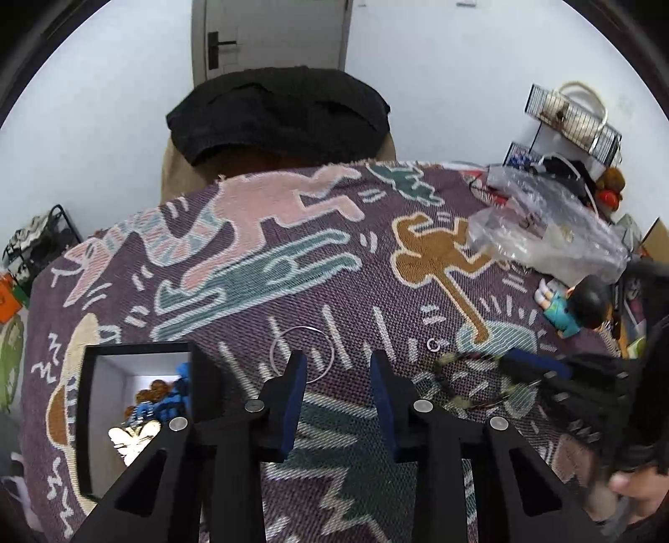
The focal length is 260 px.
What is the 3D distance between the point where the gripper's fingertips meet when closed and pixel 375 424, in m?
0.081

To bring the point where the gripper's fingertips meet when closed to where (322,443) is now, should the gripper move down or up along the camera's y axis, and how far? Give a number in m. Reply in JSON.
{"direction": "down", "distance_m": 0.074}

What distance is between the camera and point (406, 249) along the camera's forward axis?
0.942 ft

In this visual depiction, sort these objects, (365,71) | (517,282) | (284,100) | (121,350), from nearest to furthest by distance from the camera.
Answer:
(121,350) → (517,282) → (284,100) → (365,71)

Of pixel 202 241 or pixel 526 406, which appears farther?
pixel 202 241

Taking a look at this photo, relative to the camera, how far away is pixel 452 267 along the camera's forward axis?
27.9cm

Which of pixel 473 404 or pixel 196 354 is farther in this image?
pixel 473 404

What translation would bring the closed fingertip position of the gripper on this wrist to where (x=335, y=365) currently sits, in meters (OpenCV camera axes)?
(-0.001, 0.025, 0.068)

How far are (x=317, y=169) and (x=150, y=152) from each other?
1.382m

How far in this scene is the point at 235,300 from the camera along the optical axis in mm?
226

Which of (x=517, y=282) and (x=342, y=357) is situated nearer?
(x=342, y=357)

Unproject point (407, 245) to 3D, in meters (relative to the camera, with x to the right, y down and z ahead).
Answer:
(0.083, -0.052, 0.291)

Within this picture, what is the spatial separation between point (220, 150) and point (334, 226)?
0.301 meters

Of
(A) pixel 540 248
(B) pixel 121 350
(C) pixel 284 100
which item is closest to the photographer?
(B) pixel 121 350

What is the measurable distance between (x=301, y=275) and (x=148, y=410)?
0.184 meters

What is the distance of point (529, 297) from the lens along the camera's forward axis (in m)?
0.262

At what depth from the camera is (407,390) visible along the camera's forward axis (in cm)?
8.9

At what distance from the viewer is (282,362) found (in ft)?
0.641

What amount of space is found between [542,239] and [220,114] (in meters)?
0.542

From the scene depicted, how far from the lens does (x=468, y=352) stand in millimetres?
213

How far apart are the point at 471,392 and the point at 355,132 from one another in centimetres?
48.8

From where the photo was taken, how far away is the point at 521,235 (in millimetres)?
276

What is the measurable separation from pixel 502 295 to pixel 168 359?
1.093 feet

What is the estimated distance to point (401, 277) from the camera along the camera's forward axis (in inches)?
10.23

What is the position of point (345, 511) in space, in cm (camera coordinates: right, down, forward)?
(0.6, 15.2, 12.8)

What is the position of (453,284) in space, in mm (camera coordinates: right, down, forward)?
(128, -7, 262)

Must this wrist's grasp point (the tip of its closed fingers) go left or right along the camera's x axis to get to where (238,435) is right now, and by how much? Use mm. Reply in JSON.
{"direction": "left", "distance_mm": 29}
